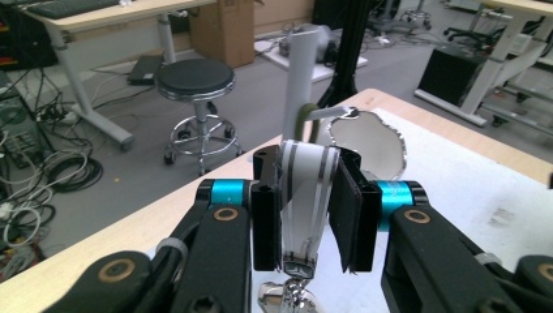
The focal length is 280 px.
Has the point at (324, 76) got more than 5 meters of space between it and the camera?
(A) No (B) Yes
(A)

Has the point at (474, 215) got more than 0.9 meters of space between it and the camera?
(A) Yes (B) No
(B)

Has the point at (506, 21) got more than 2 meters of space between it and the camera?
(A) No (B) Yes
(B)

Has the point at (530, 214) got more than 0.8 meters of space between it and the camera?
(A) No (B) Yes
(A)

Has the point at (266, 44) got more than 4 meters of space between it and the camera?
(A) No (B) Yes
(A)

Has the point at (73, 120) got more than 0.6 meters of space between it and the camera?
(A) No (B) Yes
(B)

